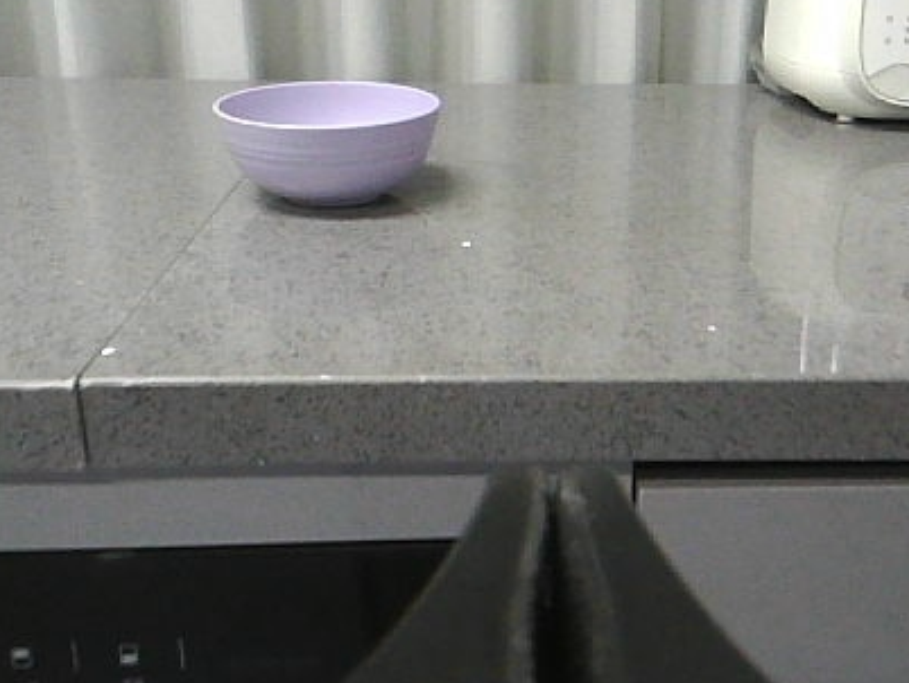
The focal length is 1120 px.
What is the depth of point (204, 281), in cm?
55.5
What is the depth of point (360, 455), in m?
0.466
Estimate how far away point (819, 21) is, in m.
0.884
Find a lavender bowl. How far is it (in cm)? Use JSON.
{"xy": [322, 145], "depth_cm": 62.3}
